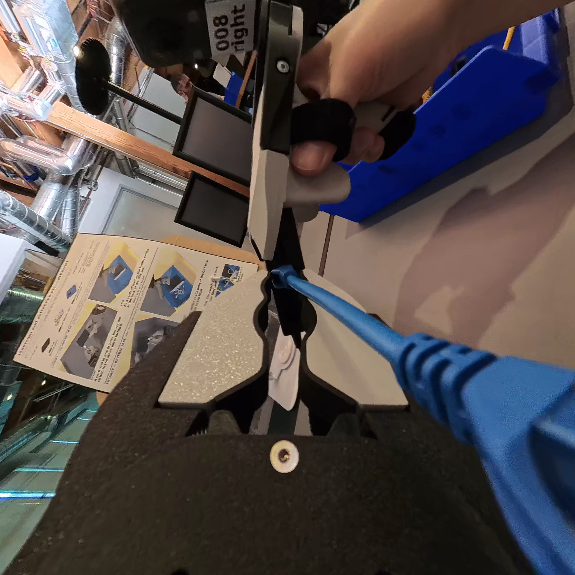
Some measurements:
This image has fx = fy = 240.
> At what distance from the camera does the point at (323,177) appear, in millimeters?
Approximately 142 millimeters
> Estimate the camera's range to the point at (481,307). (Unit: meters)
Approximately 0.229 meters
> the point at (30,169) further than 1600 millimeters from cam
Yes
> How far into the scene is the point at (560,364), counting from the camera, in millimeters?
Approximately 172 millimeters
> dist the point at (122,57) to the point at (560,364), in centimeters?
Approximately 495.1 centimeters
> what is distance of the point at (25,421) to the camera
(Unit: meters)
Approximately 4.024 meters
